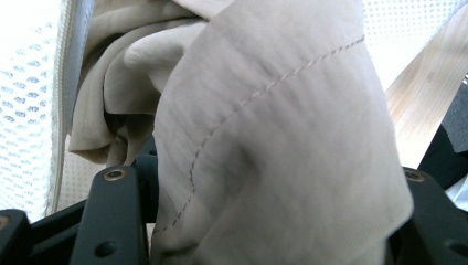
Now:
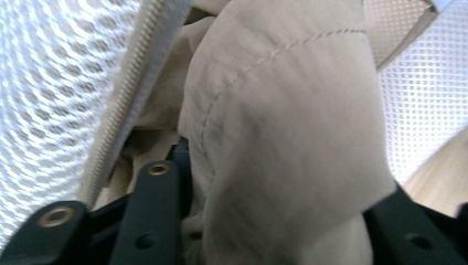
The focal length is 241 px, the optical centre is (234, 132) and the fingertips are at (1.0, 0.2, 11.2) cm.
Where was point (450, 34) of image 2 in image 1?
out of view
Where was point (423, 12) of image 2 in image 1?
out of view
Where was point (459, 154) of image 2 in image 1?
[424, 86]
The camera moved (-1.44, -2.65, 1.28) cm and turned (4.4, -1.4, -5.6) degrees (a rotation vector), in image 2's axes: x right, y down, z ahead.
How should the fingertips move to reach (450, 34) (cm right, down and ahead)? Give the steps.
In image 1: out of view, so can't triangulate
Depth by eye: about 16.1 cm
Right of the camera: about 14.6 cm
Down from the camera: about -6.6 cm
Offset = (right, down, depth) - fingertips = (14.6, -6.6, 16.1) - (1.0, 0.2, 11.2) = (13.6, -6.8, 4.9) cm
Between the fingers? no
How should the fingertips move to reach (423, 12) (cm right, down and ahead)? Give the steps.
In image 1: out of view, so can't triangulate
Depth by eye: about 16.0 cm
Right of the camera: about 12.7 cm
Down from the camera: about -8.1 cm
Offset = (right, down, depth) - fingertips = (12.7, -8.1, 16.0) - (1.0, 0.2, 11.2) = (11.7, -8.3, 4.8) cm
Between the fingers? no
